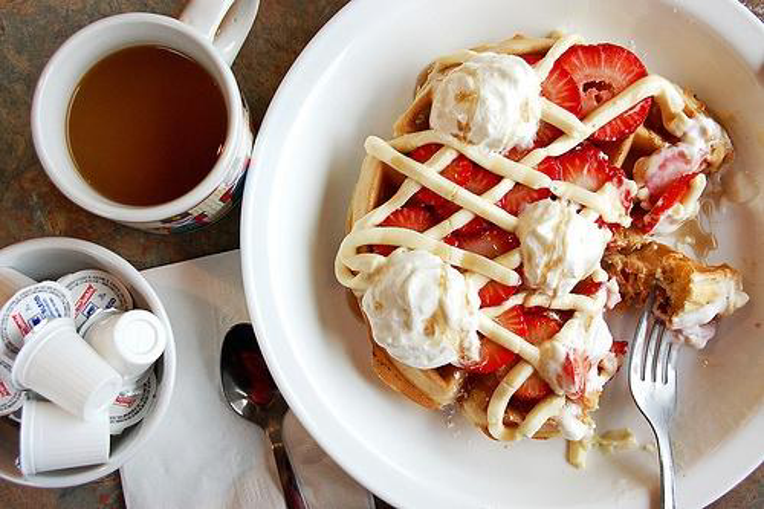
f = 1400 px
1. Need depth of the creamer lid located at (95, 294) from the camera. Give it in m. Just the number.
0.666
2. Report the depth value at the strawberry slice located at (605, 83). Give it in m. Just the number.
0.673
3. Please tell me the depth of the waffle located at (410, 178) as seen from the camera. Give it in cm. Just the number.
65.9
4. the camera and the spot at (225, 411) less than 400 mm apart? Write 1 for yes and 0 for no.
0
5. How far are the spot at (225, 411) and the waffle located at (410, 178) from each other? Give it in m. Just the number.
0.164
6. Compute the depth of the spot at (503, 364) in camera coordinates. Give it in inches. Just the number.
26.0
